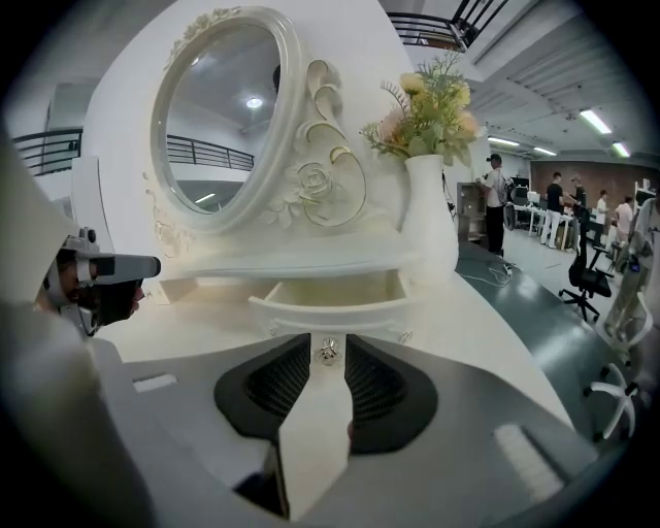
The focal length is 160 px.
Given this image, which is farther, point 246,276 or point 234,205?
point 234,205

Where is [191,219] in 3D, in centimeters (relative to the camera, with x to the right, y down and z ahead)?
(-37.3, -11.1, 33.4)

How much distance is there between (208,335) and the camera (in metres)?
0.220

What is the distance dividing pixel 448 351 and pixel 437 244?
163mm

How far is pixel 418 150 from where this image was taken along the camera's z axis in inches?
7.35

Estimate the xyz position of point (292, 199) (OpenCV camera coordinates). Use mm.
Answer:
(-71, -119, 289)

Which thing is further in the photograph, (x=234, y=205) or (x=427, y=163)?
(x=234, y=205)

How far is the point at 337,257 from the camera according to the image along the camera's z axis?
0.197 meters

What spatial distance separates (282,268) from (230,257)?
186 millimetres

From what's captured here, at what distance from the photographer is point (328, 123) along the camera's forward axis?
0.223 m

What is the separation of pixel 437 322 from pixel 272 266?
0.779 ft

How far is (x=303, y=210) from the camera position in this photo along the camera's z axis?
0.293 m

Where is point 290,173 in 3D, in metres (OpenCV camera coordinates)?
(-0.073, -0.164, 0.270)

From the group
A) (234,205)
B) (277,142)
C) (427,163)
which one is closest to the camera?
(427,163)

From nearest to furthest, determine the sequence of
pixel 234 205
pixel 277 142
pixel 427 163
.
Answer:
pixel 427 163
pixel 277 142
pixel 234 205

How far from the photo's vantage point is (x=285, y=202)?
294mm

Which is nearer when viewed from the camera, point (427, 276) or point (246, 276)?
point (246, 276)

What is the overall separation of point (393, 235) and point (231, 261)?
30.2cm

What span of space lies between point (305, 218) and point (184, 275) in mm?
295

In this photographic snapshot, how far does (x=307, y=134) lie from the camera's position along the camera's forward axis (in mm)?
234

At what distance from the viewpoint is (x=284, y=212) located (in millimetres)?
304

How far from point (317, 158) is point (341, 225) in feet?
0.438

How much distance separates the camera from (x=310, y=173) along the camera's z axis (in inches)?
10.05
